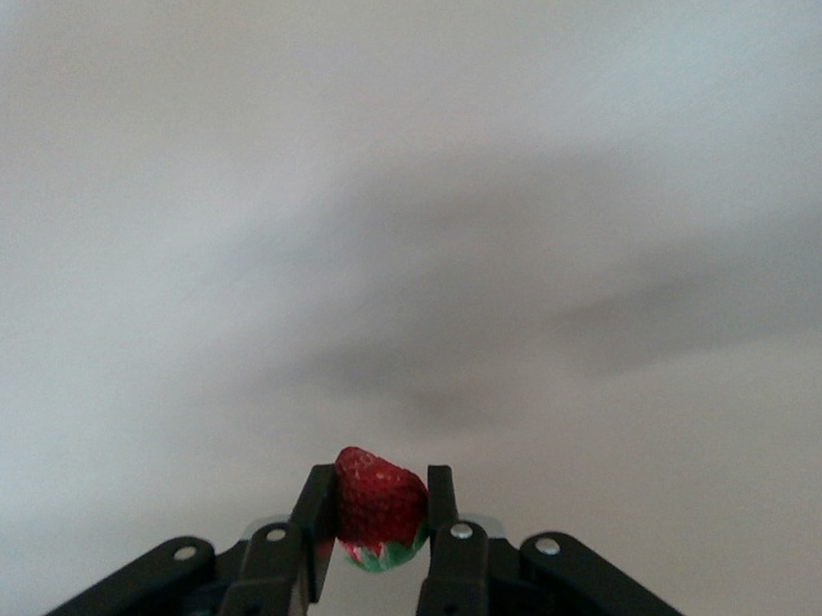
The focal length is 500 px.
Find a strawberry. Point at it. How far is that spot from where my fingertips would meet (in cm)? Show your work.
Where the fingertips would meet: at (381, 490), depth: about 16.4 cm
Strawberry: at (380, 507), depth: about 14.5 cm
Ahead = object depth - fingertip depth = 14.5 - 16.4 = -1.9 cm
Right of the fingertips: about 0.1 cm
Down from the fingertips: about -0.2 cm
Total distance = sqrt(ahead^2 + right^2 + down^2) = sqrt((-1.9)^2 + 0.1^2 + (-0.2)^2) = 1.9 cm
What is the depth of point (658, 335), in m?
0.231
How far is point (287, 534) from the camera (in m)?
0.116
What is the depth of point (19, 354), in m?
0.334
